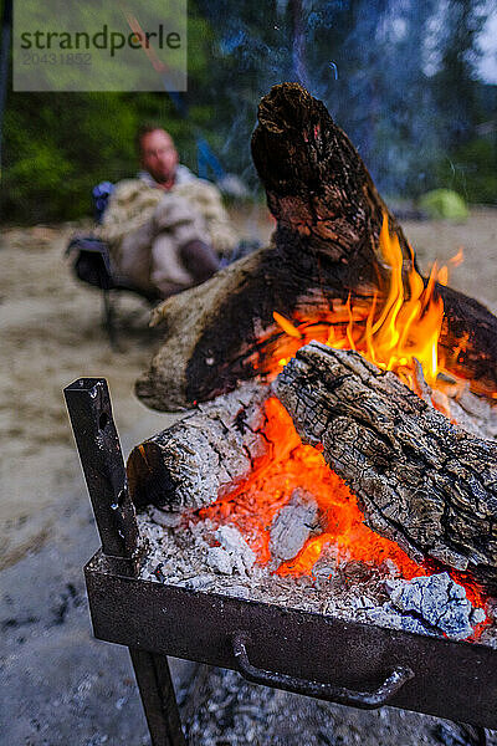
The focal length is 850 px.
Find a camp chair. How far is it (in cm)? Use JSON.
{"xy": [101, 277], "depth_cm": 449.1}
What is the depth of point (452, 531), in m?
1.727
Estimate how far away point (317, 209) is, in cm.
213.4
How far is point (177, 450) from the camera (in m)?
1.970
